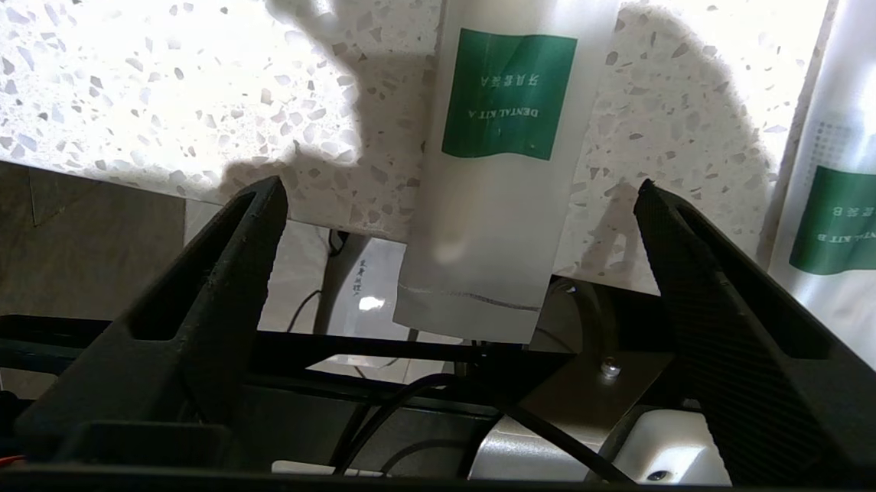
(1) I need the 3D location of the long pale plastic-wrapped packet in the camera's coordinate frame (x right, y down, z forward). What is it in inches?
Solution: (1.0, -2.0, 4.4)
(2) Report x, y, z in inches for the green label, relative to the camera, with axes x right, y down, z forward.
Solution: (0.8, -1.4, 4.4)
